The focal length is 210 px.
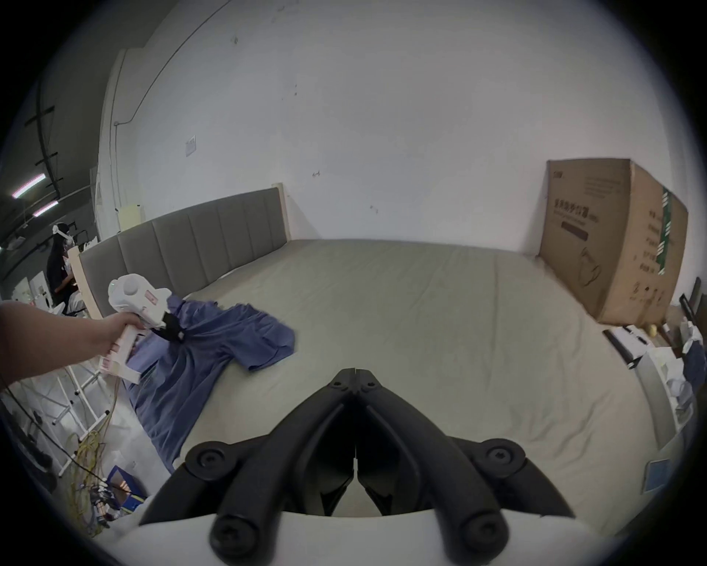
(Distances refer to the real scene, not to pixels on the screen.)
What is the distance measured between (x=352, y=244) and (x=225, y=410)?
925 millimetres

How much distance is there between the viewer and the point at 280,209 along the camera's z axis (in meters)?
1.218

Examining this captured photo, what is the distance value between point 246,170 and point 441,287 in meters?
1.472

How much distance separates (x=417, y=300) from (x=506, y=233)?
740 mm

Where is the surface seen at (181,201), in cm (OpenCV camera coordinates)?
(-187.2, -90.1, 167.0)

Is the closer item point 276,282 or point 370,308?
point 370,308

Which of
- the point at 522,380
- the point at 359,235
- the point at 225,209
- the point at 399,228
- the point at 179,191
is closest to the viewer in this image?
the point at 522,380

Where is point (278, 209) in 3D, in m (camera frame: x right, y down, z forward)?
(-0.462, -0.455, 1.191)

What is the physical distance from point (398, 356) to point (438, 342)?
9.5cm

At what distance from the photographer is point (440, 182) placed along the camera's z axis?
2.916 ft

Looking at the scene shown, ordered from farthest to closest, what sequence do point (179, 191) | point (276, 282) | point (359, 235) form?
1. point (179, 191)
2. point (359, 235)
3. point (276, 282)

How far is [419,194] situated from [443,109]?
45.9 cm

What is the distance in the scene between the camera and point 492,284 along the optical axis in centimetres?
58.8

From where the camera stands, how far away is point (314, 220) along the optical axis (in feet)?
4.063

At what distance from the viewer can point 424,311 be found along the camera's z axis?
19.76 inches

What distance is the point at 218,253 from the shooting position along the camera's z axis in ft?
2.743

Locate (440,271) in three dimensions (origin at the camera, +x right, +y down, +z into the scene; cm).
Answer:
(31.3, -4.3, 70.6)

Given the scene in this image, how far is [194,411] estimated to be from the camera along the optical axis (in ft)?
0.856

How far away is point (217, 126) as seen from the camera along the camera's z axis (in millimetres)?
1136

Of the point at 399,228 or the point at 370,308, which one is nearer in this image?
the point at 370,308

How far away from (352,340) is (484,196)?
0.926m

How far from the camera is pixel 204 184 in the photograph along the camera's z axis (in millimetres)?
1438
